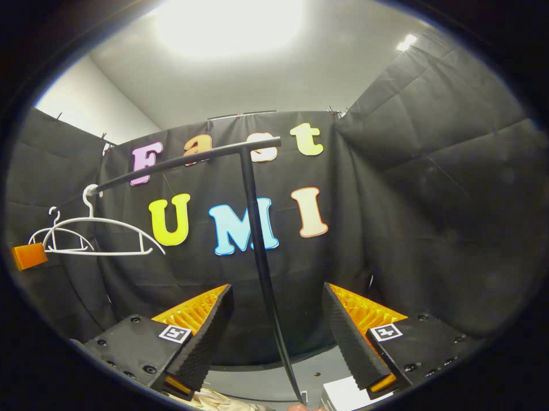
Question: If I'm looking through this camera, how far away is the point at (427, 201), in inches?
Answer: 20.1 in.

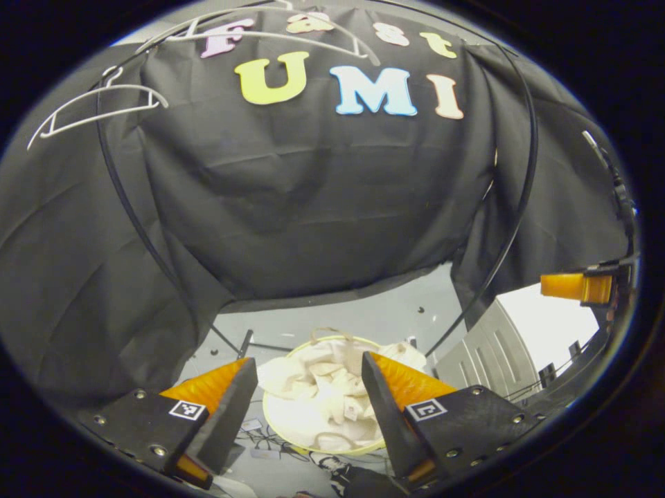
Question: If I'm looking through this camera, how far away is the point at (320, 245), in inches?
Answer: 42.3 in.

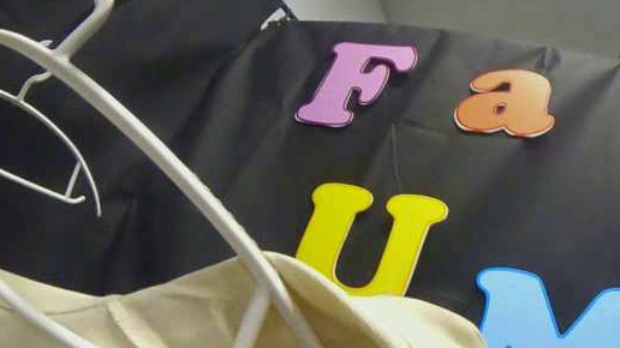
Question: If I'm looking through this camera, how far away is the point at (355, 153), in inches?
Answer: 33.7 in.

